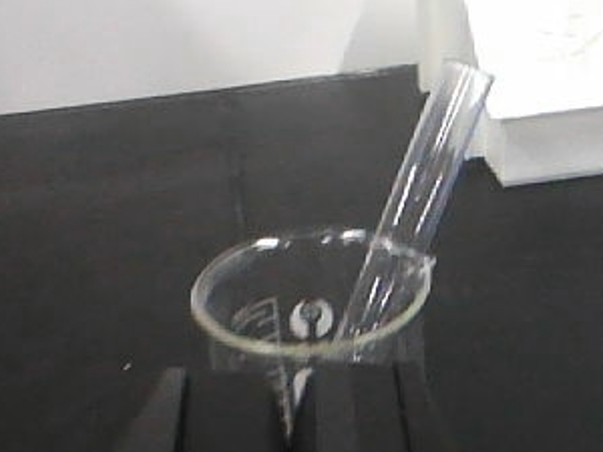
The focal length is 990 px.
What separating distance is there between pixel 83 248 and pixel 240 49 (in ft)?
0.977

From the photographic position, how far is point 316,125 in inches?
28.55

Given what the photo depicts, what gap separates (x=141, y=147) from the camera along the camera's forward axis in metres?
0.721

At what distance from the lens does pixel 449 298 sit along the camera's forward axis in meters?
0.494

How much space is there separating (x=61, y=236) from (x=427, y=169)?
328 mm

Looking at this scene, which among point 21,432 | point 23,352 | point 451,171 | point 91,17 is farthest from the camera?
point 91,17

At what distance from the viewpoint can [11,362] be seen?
0.481 m

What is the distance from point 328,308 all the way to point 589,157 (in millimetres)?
298

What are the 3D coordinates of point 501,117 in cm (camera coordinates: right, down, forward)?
(11.3, -6.1, 55.5)

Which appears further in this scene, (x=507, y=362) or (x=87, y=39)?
(x=87, y=39)

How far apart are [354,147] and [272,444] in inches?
23.18

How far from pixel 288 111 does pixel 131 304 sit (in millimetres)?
285

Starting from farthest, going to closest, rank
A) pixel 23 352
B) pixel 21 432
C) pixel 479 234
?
pixel 479 234, pixel 23 352, pixel 21 432

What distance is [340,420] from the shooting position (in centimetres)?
9.9

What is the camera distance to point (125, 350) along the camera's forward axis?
48.1cm

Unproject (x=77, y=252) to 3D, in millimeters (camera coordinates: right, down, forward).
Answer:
(-129, 15, 577)

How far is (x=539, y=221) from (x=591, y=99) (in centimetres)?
7.6

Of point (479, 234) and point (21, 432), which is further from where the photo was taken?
point (479, 234)

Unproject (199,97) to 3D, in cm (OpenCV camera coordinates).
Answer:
(-8.2, -10.6, 81.0)

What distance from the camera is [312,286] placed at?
1.167 ft

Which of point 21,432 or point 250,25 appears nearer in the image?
point 21,432

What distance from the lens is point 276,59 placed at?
82.8 cm

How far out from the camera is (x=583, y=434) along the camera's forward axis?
395 millimetres
